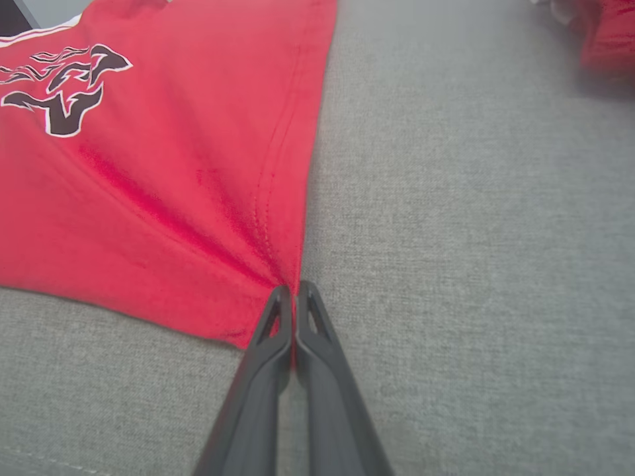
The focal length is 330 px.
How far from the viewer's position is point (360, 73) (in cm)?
18.1

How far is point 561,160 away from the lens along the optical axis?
0.135 meters

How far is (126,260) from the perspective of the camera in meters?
0.138

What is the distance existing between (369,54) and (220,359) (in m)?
0.178

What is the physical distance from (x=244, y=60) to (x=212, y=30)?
56mm

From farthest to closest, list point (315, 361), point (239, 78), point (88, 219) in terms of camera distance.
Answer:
1. point (239, 78)
2. point (88, 219)
3. point (315, 361)

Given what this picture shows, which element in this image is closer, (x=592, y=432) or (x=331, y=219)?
(x=592, y=432)

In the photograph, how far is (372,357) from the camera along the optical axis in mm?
106

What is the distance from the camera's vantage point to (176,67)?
0.672 feet

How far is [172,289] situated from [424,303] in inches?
3.79

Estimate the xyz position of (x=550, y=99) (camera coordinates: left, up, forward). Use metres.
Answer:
(-0.102, 0.061, 0.155)

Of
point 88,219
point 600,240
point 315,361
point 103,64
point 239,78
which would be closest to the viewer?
point 315,361

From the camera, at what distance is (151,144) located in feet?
0.554

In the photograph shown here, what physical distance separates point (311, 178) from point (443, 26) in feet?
0.448

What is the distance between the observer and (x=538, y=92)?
15.8 centimetres

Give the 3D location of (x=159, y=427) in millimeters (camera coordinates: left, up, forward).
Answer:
(57, -68, 106)

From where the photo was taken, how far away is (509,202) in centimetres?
12.7

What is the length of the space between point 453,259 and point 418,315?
24 mm

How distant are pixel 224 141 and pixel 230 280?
74mm

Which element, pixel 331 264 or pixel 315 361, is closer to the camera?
pixel 315 361

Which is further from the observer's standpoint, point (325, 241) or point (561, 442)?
point (325, 241)

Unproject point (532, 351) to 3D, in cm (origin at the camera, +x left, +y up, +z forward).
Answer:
(-6.5, -3.5, 10.1)

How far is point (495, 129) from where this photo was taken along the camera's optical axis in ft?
0.482
